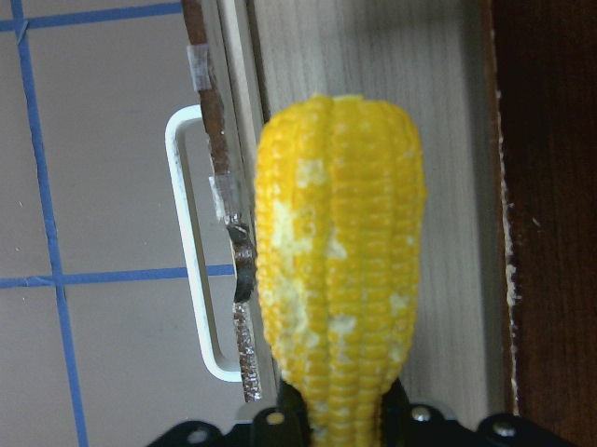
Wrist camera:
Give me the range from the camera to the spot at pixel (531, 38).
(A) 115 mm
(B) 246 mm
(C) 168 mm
C

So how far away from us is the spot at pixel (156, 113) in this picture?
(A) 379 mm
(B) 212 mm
A

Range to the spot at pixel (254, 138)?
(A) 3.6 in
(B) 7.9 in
B

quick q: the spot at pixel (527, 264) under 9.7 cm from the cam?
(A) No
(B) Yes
A

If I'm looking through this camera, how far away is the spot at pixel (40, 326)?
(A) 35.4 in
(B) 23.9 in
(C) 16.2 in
C

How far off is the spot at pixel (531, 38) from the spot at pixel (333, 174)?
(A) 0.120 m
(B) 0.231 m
A

